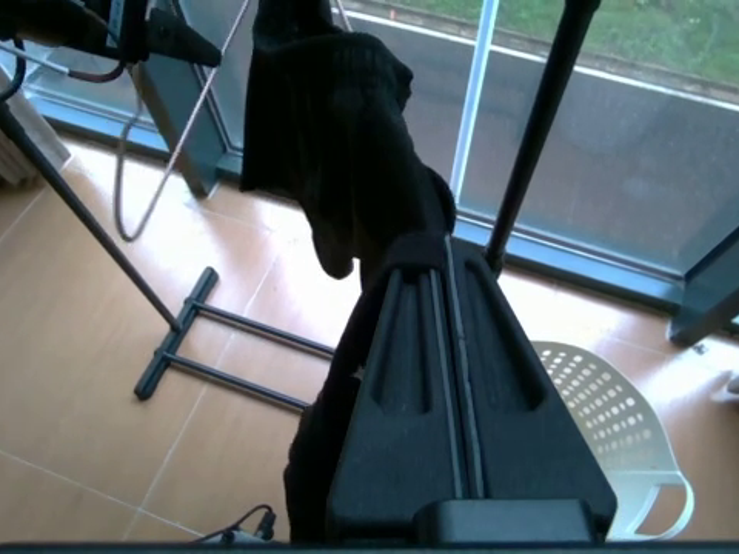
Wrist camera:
nearer item, the spot at pixel 213,282 vs the spot at pixel 636,171: spot at pixel 636,171
distance the spot at pixel 213,282 to the spot at pixel 579,357 (feet): 3
measured depth of the spot at pixel 179,70 (feet): 4
